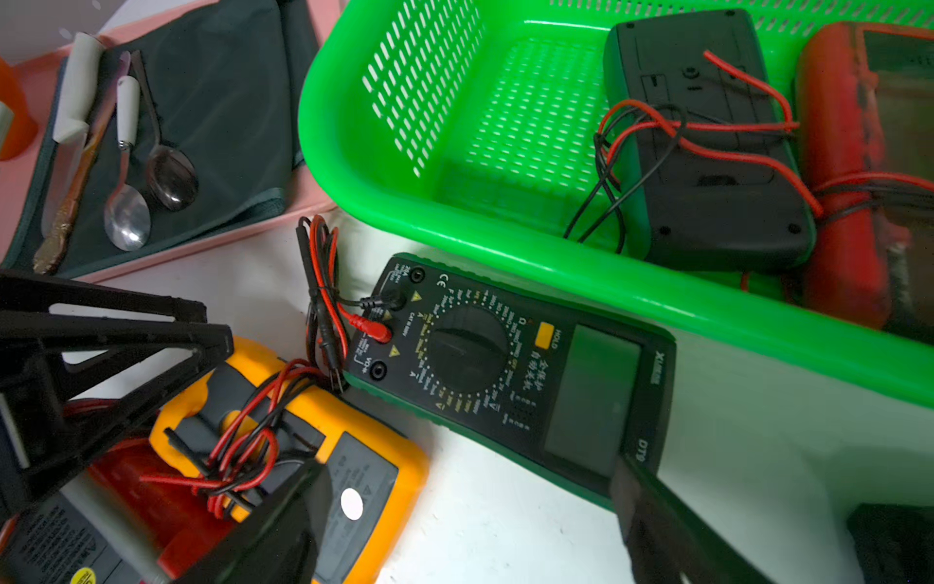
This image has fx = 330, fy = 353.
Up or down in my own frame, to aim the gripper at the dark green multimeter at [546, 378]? Down
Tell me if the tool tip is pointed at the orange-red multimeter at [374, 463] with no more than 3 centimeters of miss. No
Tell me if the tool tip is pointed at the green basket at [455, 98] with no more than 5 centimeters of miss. No
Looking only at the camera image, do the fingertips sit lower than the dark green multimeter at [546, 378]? Yes
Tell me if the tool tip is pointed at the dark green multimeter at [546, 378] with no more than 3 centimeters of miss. No
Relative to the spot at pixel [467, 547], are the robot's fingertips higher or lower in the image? Higher
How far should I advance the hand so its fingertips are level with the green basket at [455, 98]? 20.2 centimeters
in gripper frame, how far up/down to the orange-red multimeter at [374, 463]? Down by 5.1 centimeters
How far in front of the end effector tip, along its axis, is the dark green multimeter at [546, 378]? 6.8 centimeters
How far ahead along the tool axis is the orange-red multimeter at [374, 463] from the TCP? 4.2 centimeters
